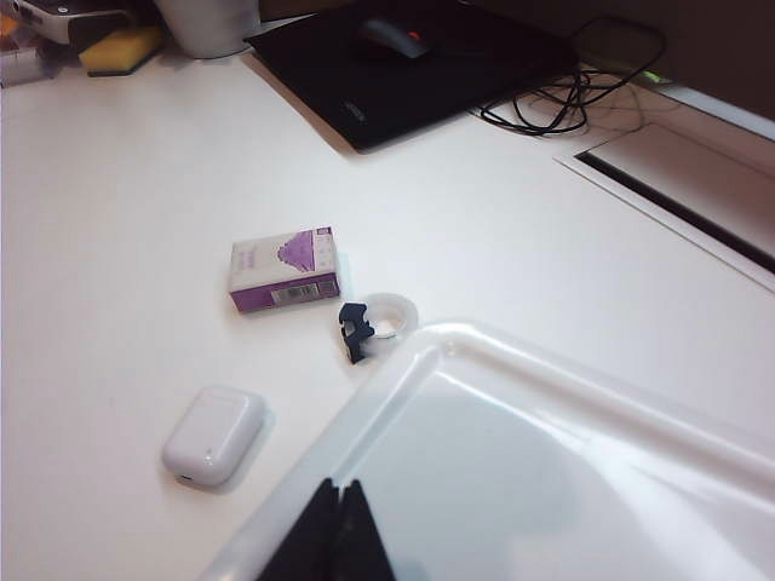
- Between the white tray @ (506, 462) and the image centre, which has the smaller pixel x-coordinate, the object or the centre?
- The centre
- For the part of the white tray @ (506, 462) to be deleted by the crop, which half of the frame should be trimmed off, right or left?
- Right
